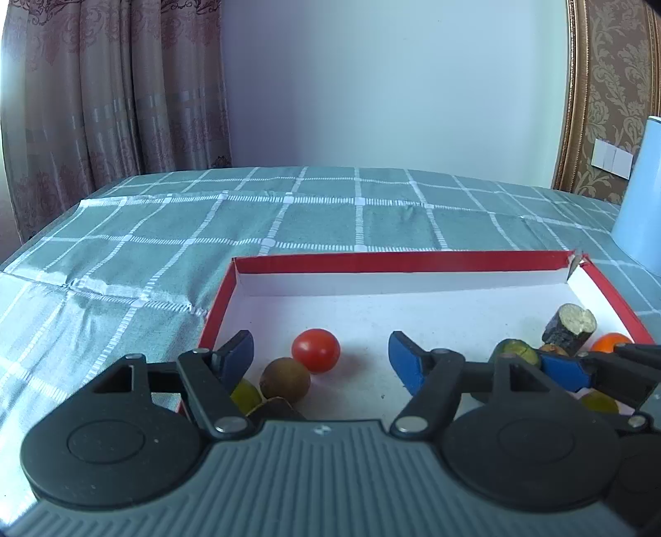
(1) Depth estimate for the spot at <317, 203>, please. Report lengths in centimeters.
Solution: Around 37.9 centimeters.
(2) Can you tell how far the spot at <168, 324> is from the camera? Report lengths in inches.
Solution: Around 8.0 inches.
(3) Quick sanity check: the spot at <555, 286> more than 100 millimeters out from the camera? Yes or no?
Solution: Yes.
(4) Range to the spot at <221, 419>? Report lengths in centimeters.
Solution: Around 6.2 centimeters.
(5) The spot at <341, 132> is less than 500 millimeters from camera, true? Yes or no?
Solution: No.
